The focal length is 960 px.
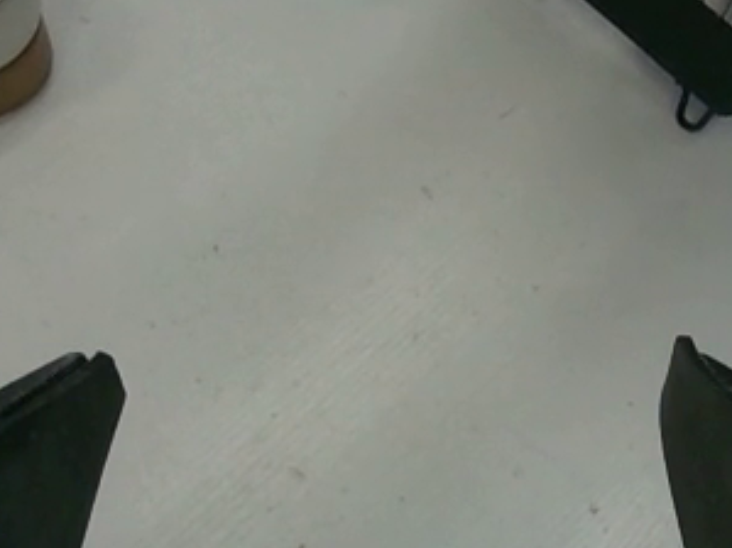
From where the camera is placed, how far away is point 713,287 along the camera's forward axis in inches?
17.54

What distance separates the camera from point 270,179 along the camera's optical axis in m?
0.443

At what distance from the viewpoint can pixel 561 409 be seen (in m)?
0.415

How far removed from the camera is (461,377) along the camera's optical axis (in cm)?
41.6

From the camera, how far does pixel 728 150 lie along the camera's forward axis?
47.7cm

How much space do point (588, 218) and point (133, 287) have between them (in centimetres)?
21.2

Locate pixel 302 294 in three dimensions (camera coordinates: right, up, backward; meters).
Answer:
(-0.028, -0.009, -0.423)

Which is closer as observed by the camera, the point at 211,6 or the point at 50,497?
the point at 50,497

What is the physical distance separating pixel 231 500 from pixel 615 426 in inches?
6.57

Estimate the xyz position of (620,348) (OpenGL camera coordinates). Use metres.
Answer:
(0.116, -0.034, -0.429)

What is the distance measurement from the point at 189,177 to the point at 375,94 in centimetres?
9.9

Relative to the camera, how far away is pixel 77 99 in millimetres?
448

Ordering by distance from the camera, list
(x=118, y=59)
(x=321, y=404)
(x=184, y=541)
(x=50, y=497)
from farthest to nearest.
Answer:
(x=118, y=59), (x=321, y=404), (x=184, y=541), (x=50, y=497)

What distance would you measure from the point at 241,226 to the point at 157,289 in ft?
0.152

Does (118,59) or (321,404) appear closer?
(321,404)

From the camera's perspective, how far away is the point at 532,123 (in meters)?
0.470

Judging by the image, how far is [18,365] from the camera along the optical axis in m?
0.398

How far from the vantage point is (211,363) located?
40.7 centimetres

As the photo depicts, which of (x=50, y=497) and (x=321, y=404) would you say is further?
(x=321, y=404)

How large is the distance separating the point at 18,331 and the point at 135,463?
0.075 m

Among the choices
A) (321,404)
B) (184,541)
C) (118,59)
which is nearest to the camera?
(184,541)

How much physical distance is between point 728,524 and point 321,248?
12.75 inches

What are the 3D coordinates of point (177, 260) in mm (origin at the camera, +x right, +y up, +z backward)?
(-82, 6, -423)
